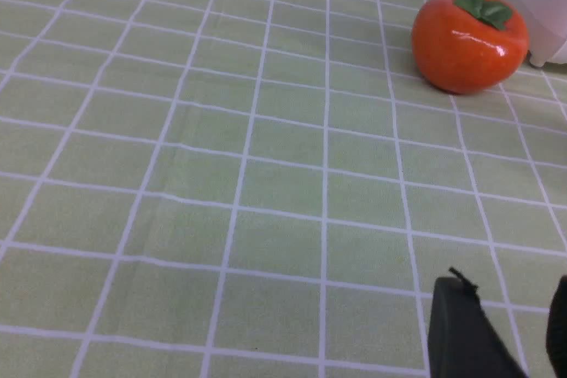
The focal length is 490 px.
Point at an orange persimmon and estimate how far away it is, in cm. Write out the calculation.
Location: (469, 42)
Edges: (413, 53), (526, 29)
Size in the image = sqrt((526 - 413)^2 + (53 - 29)^2) = 116 px
True size ≈ 8.3 cm
Distance from the camera = focal length * true size / size in the image = 490 * 8.3 / 116 = 35.1 cm
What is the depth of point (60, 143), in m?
0.267
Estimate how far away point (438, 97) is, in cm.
37.4
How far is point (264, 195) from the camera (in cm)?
27.2
